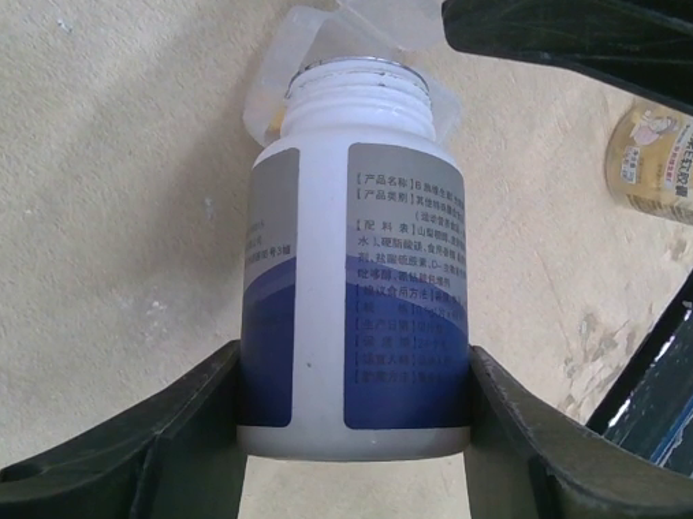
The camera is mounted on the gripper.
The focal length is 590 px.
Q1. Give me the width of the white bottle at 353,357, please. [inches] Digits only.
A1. 1.8

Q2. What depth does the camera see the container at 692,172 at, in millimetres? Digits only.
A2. 231

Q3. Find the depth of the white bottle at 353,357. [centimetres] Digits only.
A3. 10.8

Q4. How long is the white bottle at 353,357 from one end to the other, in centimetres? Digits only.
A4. 8.4

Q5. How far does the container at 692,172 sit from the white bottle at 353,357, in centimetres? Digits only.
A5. 18.3

